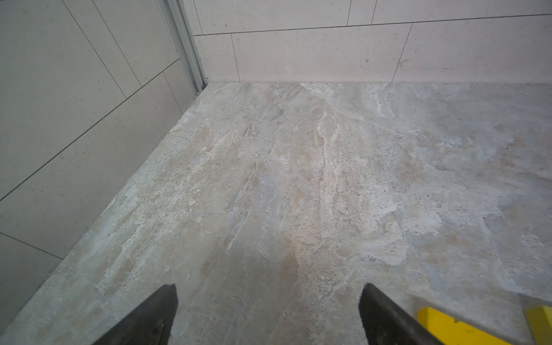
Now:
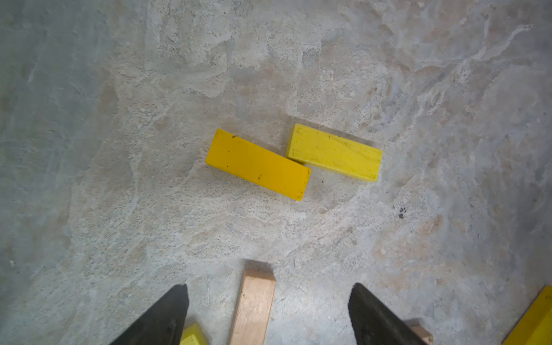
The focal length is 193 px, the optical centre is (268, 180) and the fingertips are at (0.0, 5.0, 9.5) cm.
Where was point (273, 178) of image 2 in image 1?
out of view
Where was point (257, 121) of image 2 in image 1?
[465, 298]
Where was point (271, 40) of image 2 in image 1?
[440, 208]
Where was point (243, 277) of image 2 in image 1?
out of view
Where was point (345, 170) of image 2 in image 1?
out of view
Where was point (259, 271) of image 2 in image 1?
out of view
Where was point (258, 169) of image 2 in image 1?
out of view
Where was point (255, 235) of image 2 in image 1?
out of view
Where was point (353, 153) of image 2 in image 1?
out of view
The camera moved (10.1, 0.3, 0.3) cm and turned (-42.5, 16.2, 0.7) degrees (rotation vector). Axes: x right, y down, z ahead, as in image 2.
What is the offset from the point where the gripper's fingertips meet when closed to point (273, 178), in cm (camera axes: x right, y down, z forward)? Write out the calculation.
Match in image 1: out of view, so can't triangulate
Depth ≈ 16.4 cm
Right of the camera = (x - centre x) * depth / focal length = (273 - 268) * 16.4 / 193 = 0.4 cm
Down from the camera = (y - centre y) * depth / focal length = (178 - 180) * 16.4 / 193 = -0.2 cm
From the fingertips = (right, down, depth) - fingertips = (0.4, -0.2, 16.4) - (0.0, 5.0, 9.5) = (0.4, -5.2, 6.9) cm
Is that point where the fingertips would close? no
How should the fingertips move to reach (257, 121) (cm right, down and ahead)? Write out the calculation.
Match in image 1: (465, 298)
Lens distortion: small
Corrected for the turn = (465, 298) rotated by (42.5, -16.2, -0.7) degrees = (363, 134)
Shift in x = 363 - 257 = 106 px
Pixels from centre = 363 - 268 = 95 px
Depth = (focal length * move right - pixels from centre * move ahead) / shift = (193 * 10.1 - 95 * 0.3) / 106 = (1949.3 - 28.5) / 106 = 1920.8 / 106 = 18.1 cm
Right of the camera ≈ -1.0 cm
Down from the camera ≈ -5.2 cm
From the fingertips = (right, down, depth) - fingertips = (-1.0, -5.2, 18.1) - (0.0, 5.0, 9.5) = (-1.0, -10.2, 8.6) cm
Is that point where the fingertips would close? no
